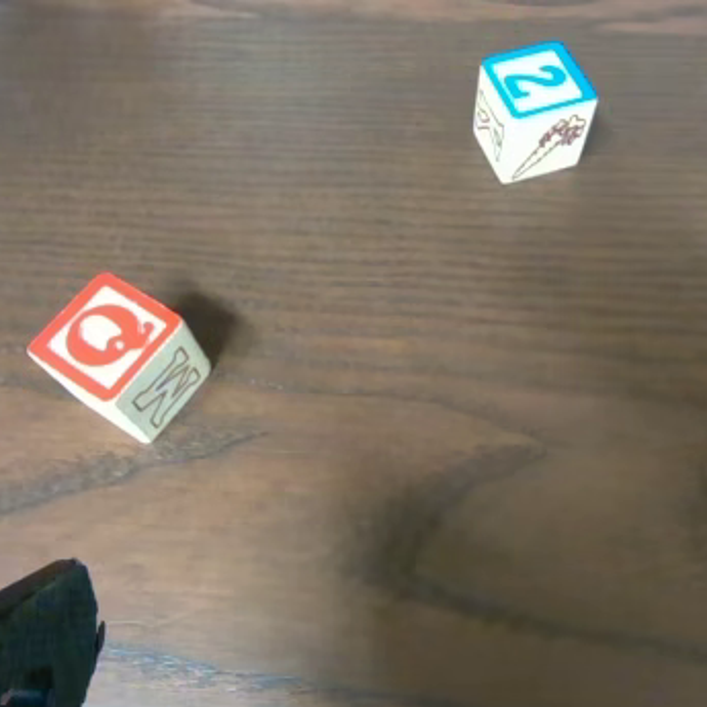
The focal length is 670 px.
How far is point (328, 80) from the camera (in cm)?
25.4
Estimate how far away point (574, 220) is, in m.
0.225
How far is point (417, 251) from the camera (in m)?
0.220
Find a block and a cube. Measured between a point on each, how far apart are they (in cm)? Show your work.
Block: pixel (117, 349), depth ≈ 17.1 cm
Cube: pixel (535, 99), depth ≈ 20.8 cm
Gap in the image plane ≈ 14.0 cm
Depth gap = 20.8 - 17.1 = 3.7 cm
Straight-line distance = √(gap in the image plane² + depth gap²) = √(14.0² + 3.7²) = 14.5 cm
